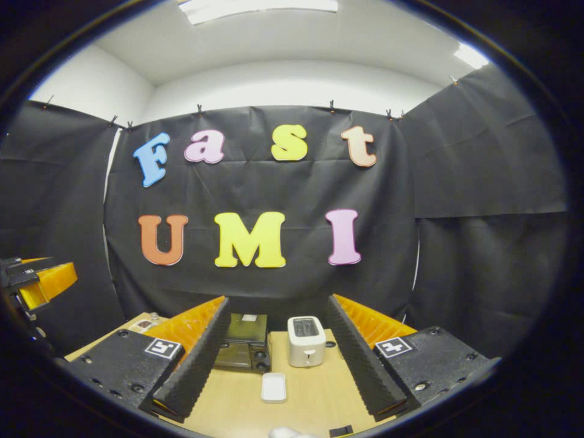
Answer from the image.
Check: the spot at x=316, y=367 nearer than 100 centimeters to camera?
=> Yep
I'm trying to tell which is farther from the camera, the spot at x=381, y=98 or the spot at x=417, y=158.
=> The spot at x=381, y=98
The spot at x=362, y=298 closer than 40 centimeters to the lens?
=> Nope
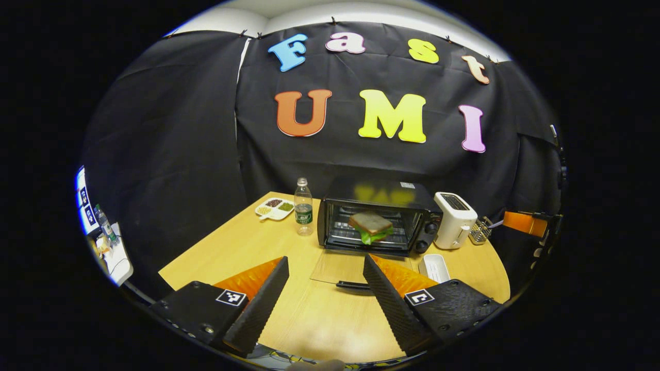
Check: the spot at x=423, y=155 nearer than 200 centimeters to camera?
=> Yep
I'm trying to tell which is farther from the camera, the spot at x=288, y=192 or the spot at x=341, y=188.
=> The spot at x=288, y=192
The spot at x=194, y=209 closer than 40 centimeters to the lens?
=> Nope
